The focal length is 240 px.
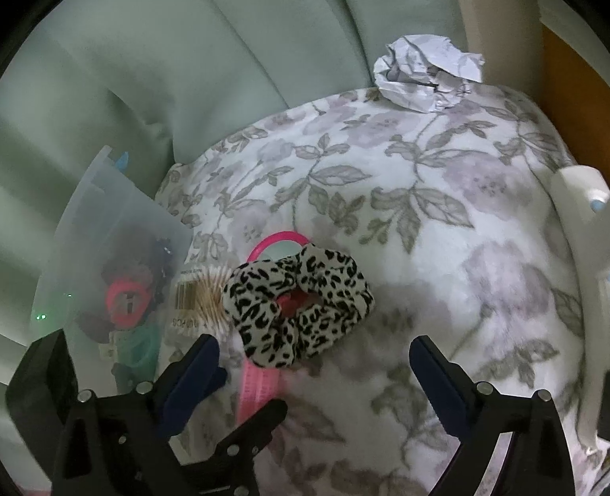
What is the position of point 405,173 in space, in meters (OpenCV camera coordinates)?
(0.079, -0.060, 0.177)

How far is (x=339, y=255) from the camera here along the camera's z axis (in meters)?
0.150

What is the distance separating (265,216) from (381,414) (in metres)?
0.192

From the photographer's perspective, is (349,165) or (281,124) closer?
(349,165)

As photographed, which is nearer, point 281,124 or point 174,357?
point 174,357

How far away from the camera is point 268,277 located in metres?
0.146

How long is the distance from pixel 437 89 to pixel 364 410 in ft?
0.864

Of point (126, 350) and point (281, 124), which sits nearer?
point (126, 350)

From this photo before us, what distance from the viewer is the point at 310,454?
0.369ft

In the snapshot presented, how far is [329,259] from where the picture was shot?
5.87 inches

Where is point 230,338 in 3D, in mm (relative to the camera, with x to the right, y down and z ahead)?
(-63, 74, 186)

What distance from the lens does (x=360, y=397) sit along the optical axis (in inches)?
4.70

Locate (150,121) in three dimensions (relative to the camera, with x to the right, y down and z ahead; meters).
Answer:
(-0.302, -0.253, 0.358)

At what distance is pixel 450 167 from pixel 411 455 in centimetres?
20.0

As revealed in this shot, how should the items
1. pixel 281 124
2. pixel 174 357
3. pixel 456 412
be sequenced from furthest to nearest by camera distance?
pixel 281 124 → pixel 174 357 → pixel 456 412

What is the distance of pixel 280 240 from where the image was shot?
0.678ft

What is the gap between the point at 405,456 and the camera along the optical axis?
89 mm

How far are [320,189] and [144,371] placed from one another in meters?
0.277

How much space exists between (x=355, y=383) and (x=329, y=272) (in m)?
0.069

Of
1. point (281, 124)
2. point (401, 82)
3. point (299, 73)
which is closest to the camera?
point (401, 82)

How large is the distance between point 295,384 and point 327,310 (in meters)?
0.056

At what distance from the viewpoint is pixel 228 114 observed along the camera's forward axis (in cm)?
31.6

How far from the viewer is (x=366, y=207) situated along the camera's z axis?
18.0 centimetres
